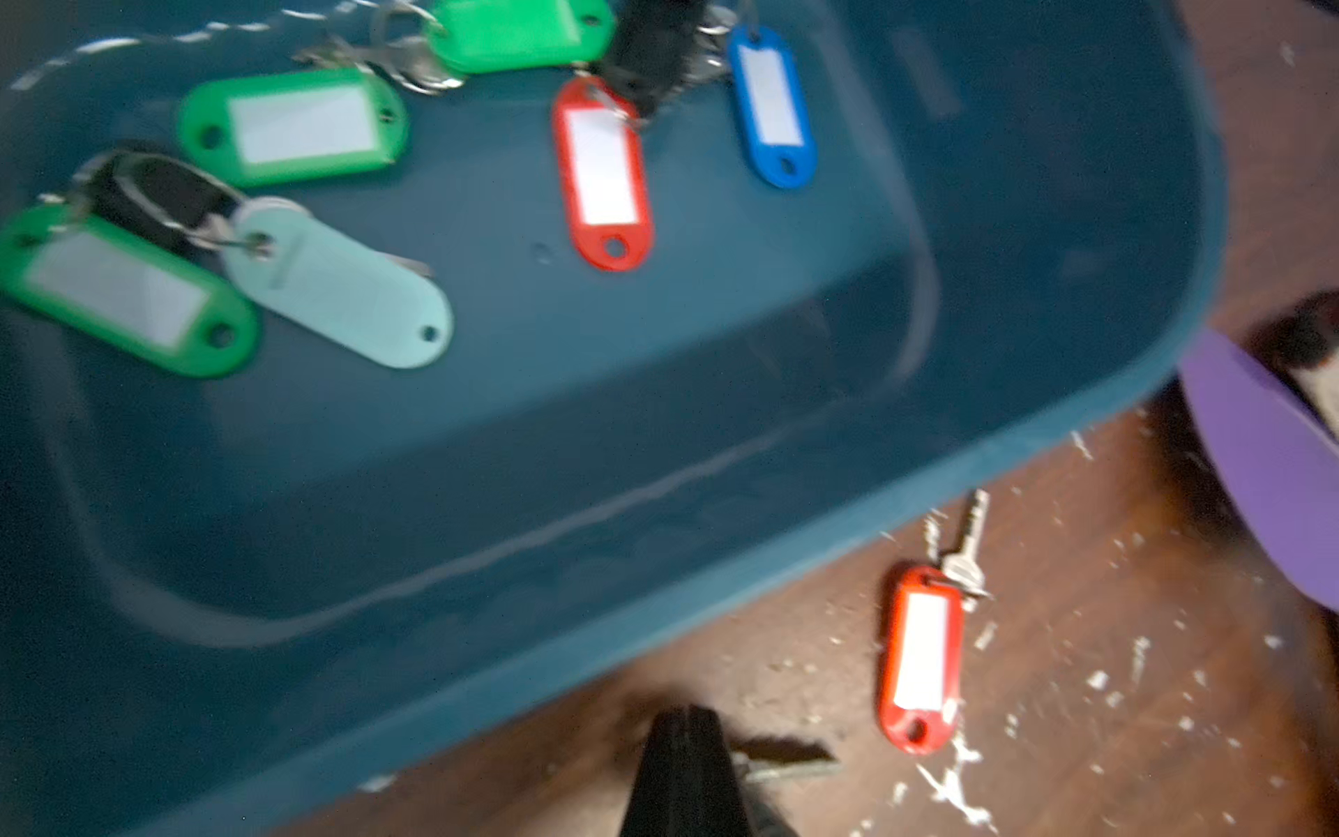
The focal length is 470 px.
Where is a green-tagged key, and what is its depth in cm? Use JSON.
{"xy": [295, 126], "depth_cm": 11.0}
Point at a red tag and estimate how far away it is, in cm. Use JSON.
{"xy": [597, 141], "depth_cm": 12.6}
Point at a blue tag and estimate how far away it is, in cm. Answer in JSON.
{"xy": [774, 114], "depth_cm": 13.8}
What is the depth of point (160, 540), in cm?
9.7
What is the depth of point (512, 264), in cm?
12.2
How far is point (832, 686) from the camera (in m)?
0.131
